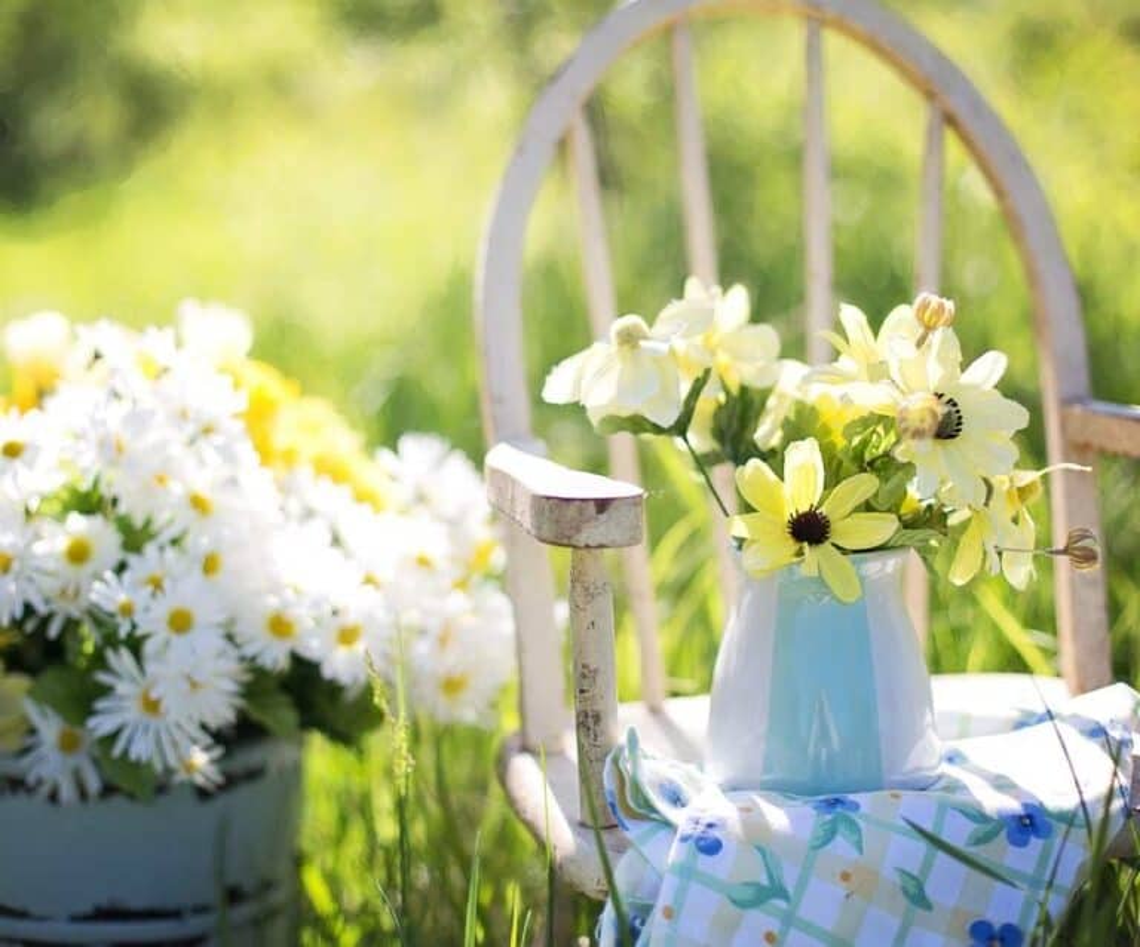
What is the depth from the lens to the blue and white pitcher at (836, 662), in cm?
176.6
